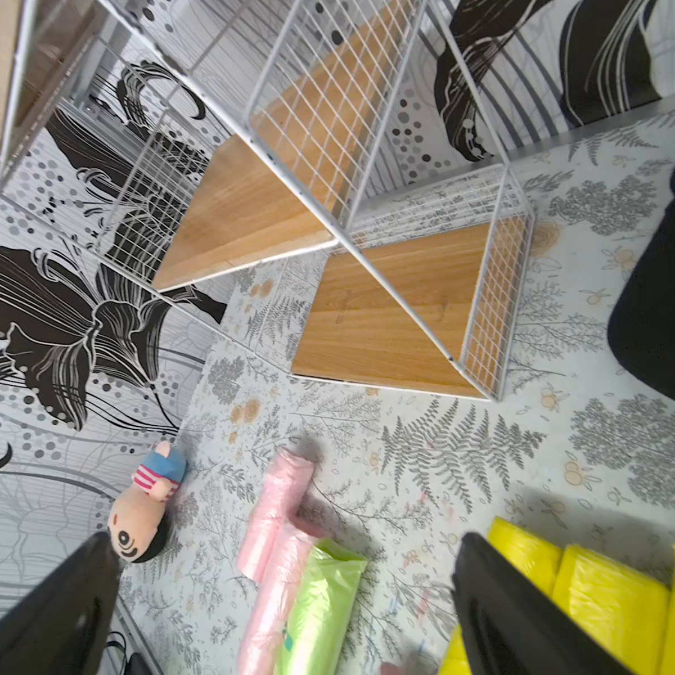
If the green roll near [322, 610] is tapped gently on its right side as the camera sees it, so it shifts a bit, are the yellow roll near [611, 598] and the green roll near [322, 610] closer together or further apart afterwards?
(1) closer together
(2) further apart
2
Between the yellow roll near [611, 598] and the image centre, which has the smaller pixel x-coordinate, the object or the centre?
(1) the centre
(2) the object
1
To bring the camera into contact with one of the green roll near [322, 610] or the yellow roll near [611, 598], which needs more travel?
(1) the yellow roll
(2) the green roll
2
